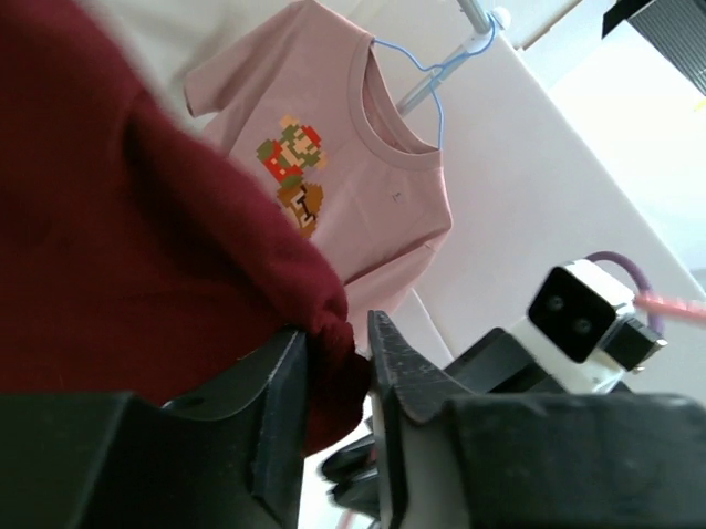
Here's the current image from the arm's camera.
Quick one: depth of pixel 398,146 (centimeters)? Number only. -> 62
distance from camera to pixel 112,304 (centimeters)? Number only. -> 16
What's the range from the camera to pixel 675,87 (centimeters)? Number only. -> 160
Let me know the depth of pixel 245,69. Give it in centimeters. Number only. -> 67
How far is pixel 459,342 from me, looking through this camera (centimeters)? Number only. -> 80
Estimate depth: pixel 217,224. Give it in centimeters. Number only. -> 14
What's the camera depth reading for pixel 166,381 (centimeters)? Number only. -> 16
